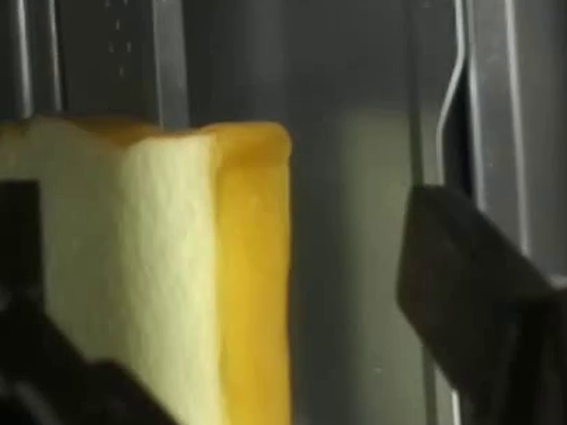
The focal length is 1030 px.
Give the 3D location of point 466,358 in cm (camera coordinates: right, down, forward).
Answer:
(2.4, 2.0, 15.5)

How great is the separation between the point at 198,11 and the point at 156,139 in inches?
3.19

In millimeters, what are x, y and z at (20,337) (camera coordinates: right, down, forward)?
(-29, 14, 113)

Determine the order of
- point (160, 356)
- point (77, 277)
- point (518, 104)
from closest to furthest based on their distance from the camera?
point (518, 104) → point (160, 356) → point (77, 277)

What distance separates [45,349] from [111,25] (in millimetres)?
219

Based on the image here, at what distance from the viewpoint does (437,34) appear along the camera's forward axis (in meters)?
0.24

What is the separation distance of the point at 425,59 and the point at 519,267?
0.11m

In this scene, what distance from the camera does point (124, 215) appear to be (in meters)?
0.26

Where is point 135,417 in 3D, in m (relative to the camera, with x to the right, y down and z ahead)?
(-0.014, 0.019, 0.096)

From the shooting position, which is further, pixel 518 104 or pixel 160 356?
pixel 160 356

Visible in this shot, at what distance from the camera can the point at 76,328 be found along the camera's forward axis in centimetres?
29.1

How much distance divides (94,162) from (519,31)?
11.6 centimetres

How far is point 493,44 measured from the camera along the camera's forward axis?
0.685ft

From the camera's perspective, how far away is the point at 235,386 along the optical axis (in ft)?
0.84

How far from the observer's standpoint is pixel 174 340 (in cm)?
25.6

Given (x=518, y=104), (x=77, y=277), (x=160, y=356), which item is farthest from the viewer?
(x=77, y=277)

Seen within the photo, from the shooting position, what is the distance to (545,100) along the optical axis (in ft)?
0.69

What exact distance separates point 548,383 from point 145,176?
15.5 centimetres

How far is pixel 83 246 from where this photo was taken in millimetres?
282

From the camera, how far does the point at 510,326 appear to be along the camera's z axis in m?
0.14

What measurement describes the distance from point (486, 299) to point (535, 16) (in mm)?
80

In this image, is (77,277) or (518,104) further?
(77,277)
